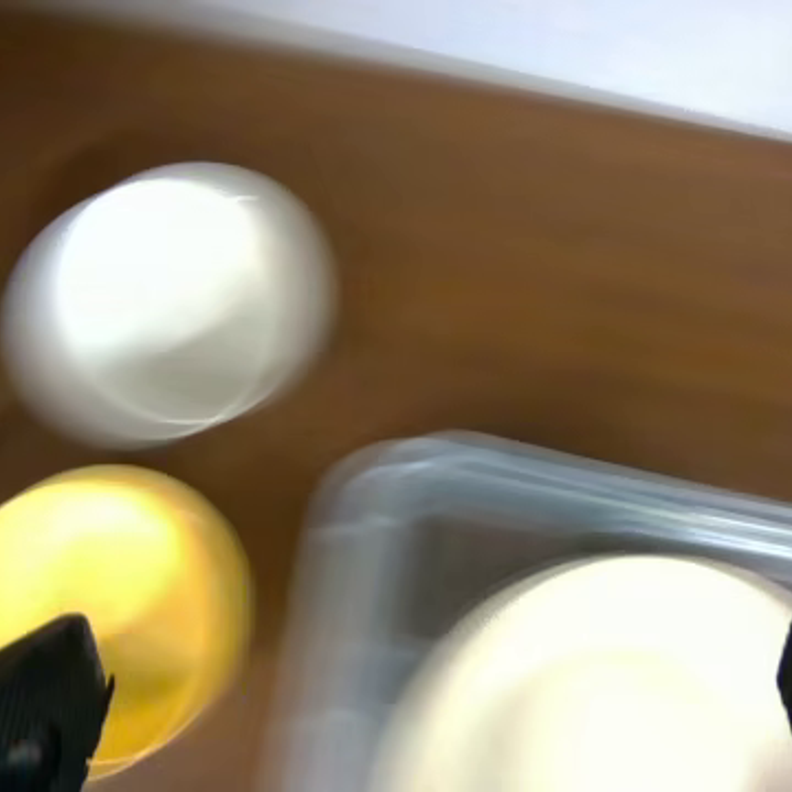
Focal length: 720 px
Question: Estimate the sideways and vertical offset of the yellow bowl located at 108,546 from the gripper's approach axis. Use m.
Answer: 0.163 meters left and 0.140 meters down

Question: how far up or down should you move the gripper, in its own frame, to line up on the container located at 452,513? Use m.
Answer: 0.131 meters down

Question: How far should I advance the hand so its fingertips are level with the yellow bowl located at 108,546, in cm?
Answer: 20.1 centimeters

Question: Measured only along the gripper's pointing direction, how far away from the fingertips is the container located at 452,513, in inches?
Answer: 8.5 inches

